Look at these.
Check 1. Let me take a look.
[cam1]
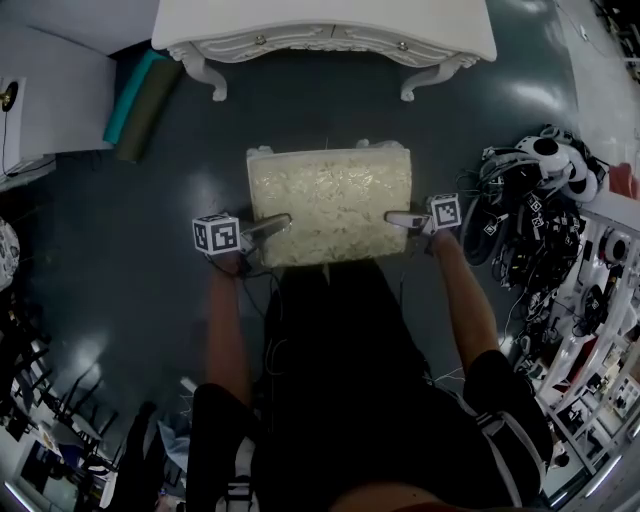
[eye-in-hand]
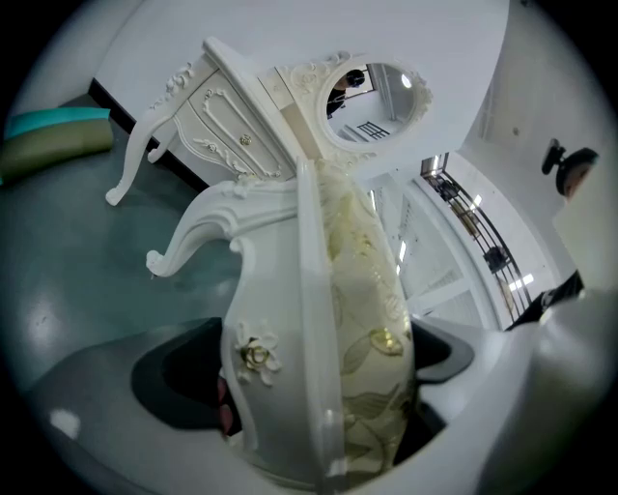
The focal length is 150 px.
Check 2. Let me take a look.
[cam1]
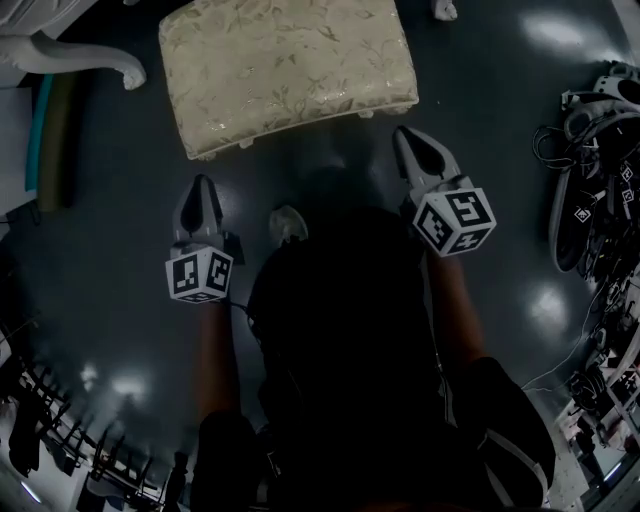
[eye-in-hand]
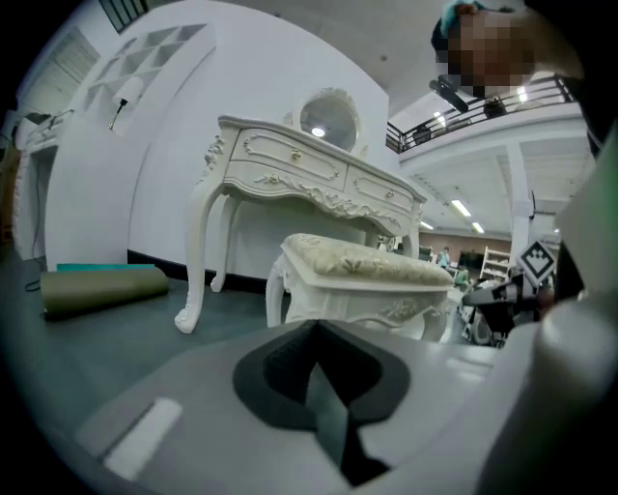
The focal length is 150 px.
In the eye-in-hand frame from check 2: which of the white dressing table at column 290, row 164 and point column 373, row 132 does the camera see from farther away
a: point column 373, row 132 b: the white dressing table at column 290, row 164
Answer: a: point column 373, row 132
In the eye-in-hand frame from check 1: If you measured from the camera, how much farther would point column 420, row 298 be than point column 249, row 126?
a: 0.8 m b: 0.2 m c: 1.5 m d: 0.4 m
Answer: c: 1.5 m
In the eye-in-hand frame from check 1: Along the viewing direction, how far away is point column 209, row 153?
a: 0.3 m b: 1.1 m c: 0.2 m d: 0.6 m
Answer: a: 0.3 m
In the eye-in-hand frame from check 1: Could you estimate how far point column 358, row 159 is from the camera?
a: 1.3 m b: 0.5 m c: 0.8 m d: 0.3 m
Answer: c: 0.8 m
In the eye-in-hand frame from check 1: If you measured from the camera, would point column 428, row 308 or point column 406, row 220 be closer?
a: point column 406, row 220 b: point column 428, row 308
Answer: b: point column 428, row 308
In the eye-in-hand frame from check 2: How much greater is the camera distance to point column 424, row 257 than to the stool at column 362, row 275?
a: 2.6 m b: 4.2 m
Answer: b: 4.2 m
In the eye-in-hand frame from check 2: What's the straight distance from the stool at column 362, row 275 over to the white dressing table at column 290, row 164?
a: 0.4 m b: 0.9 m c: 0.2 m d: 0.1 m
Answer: a: 0.4 m
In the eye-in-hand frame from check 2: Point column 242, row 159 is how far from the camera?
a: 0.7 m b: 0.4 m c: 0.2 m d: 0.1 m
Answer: b: 0.4 m
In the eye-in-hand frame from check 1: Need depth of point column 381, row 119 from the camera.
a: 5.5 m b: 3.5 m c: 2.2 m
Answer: b: 3.5 m
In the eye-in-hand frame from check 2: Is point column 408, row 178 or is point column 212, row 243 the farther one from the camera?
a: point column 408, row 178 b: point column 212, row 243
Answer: a: point column 408, row 178
